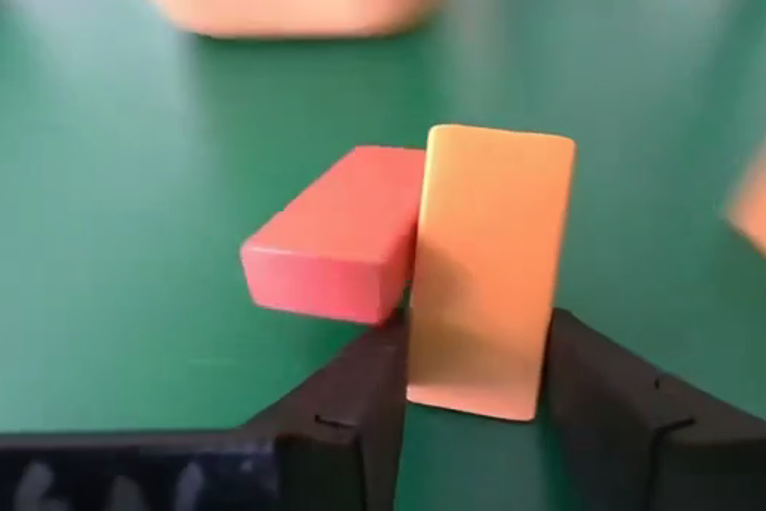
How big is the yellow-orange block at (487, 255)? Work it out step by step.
Real size: about 5.7 cm
Edge pixels: (468, 411), (503, 131)
Size in the image = sqrt((503 - 468)^2 + (411 - 131)^2) = 282 px
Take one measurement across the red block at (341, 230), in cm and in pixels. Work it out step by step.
Real size: about 2.8 cm
Edge pixels: (269, 221), (412, 239)
Size in the image = sqrt((412 - 269)^2 + (239 - 221)^2) = 144 px
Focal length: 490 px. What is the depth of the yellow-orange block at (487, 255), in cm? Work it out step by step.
Distance from the camera = focal length * real size / size in the image = 490 * 5.7 / 282 = 9.9 cm
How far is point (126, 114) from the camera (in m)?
0.182
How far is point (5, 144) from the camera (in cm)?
17.2
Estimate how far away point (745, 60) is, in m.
0.196
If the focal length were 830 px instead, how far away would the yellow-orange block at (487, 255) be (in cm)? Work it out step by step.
Distance from the camera = focal length * real size / size in the image = 830 * 5.7 / 282 = 16.8 cm
